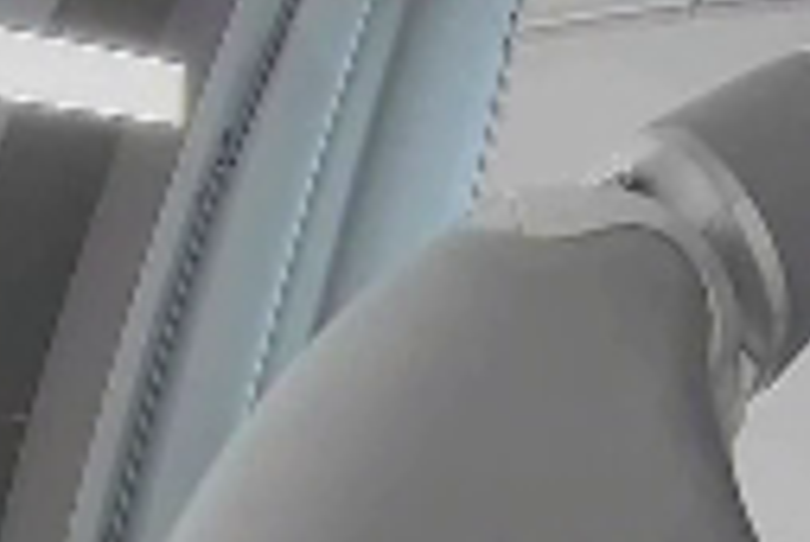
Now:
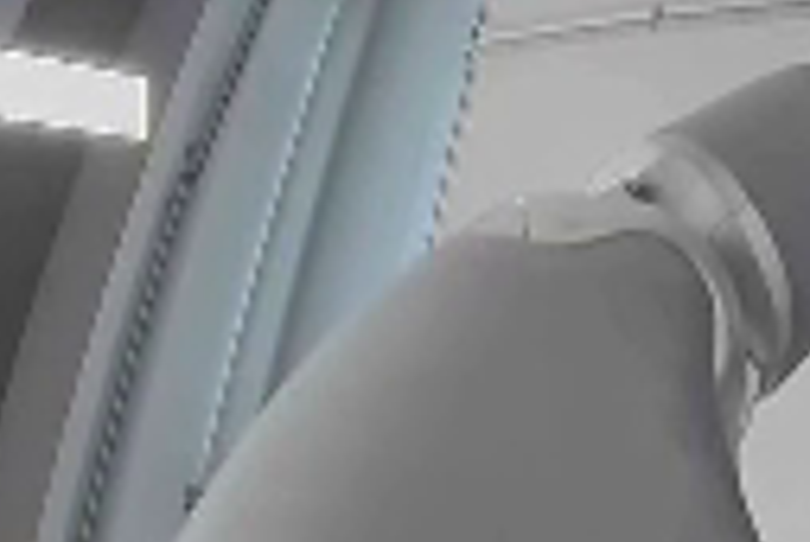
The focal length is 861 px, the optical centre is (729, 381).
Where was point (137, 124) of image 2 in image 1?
[174, 110]
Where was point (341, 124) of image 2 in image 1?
[377, 112]
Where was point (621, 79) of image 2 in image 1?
[661, 67]
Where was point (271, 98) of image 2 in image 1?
[306, 86]
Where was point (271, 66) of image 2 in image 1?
[306, 54]
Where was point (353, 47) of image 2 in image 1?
[389, 35]
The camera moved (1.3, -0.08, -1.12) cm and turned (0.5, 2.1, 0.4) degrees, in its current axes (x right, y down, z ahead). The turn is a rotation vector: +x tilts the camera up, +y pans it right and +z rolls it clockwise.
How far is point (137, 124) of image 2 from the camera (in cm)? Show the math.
In image 1: (174, 110)
Lens distortion: too large to triangulate
Estimated depth ≈ 122.0 cm
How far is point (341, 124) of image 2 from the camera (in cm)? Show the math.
In image 1: (377, 112)
Lens distortion: too large to triangulate
Estimated depth ≈ 173.0 cm
